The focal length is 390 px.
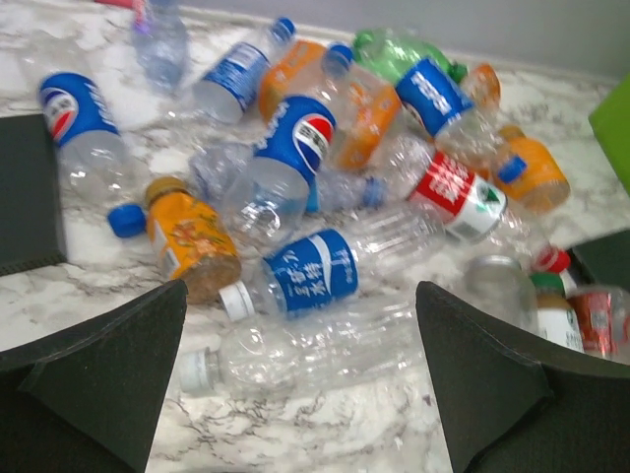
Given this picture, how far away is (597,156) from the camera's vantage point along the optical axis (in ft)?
1.83

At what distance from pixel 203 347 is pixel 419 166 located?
0.26m

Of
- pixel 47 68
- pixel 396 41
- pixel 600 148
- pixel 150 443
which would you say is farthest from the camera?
pixel 600 148

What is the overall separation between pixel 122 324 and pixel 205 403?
9.43 inches

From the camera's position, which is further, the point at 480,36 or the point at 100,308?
the point at 480,36

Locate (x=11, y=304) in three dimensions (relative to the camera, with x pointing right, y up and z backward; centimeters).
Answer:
(-25.5, -5.2, -31.7)

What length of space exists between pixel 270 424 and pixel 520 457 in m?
0.27

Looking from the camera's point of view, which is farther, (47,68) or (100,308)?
(47,68)

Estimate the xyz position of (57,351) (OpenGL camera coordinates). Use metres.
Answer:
(-0.056, -0.024, -0.082)

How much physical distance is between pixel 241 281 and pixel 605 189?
20.31 inches

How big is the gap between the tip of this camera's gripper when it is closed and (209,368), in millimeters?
181

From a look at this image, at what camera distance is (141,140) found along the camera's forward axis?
419mm

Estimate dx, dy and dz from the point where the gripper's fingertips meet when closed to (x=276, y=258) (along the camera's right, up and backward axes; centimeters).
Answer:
(-2.8, 0.4, -17.4)

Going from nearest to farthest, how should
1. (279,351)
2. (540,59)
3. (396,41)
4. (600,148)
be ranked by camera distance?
(279,351) → (396,41) → (600,148) → (540,59)

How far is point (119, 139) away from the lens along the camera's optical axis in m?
0.36

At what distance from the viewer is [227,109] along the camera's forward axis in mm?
419

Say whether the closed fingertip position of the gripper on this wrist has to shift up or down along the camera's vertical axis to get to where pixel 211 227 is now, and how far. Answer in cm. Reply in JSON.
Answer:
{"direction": "up", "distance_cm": 3.1}

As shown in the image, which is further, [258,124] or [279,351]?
[258,124]

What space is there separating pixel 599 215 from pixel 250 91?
0.47 metres

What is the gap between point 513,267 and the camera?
35.9 cm

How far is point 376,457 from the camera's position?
1.036ft

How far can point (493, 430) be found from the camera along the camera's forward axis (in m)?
0.08

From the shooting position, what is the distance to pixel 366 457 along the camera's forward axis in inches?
12.38

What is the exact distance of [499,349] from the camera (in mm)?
82

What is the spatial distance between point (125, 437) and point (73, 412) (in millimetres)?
27

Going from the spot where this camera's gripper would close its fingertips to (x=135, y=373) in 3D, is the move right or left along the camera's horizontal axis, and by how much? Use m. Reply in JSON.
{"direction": "left", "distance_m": 0.045}

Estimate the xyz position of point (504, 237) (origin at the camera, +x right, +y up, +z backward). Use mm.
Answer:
(197, 4, -406)
